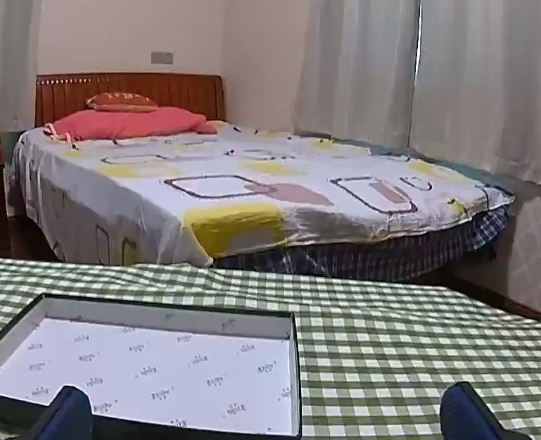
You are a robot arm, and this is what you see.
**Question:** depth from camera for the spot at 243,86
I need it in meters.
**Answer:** 3.02 m

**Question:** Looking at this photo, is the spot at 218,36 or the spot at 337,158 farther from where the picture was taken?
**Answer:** The spot at 218,36

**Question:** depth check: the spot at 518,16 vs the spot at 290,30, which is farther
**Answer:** The spot at 290,30

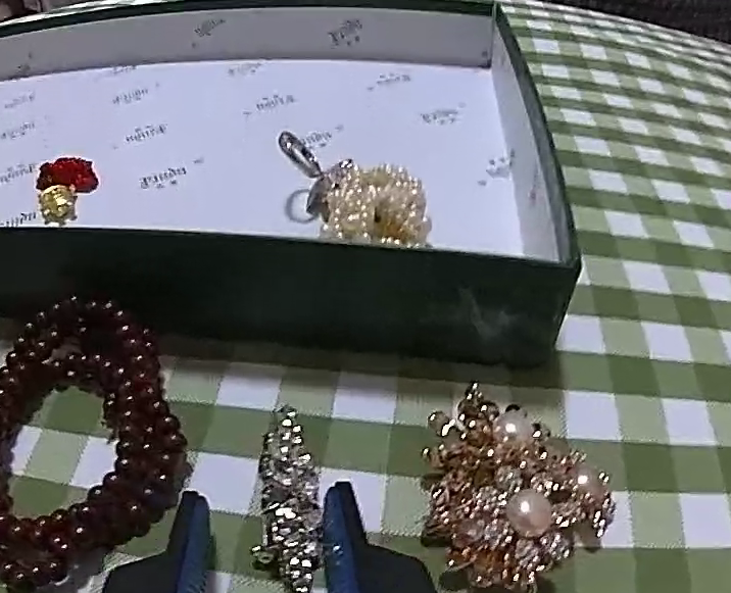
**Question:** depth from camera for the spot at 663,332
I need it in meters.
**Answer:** 0.17 m

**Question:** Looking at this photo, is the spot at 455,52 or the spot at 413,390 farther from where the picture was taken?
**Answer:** The spot at 455,52

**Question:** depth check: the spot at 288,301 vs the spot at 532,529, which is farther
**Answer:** The spot at 288,301

